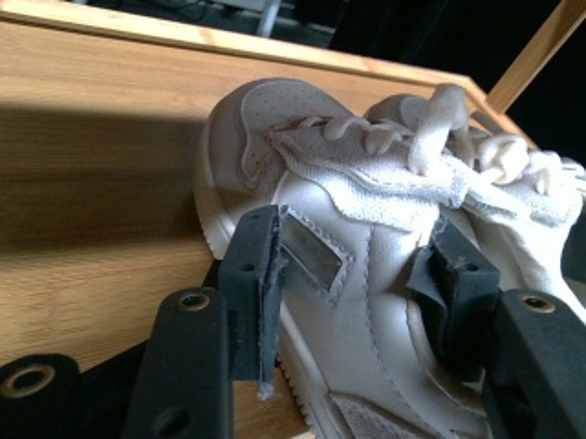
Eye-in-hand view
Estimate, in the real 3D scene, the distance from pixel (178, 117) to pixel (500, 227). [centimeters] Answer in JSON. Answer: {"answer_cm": 14.9}
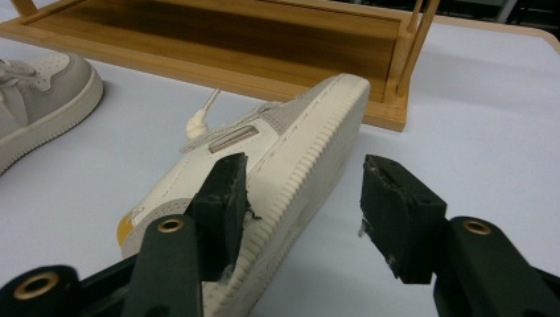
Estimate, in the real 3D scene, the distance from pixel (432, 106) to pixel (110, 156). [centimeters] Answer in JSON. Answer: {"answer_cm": 26.7}
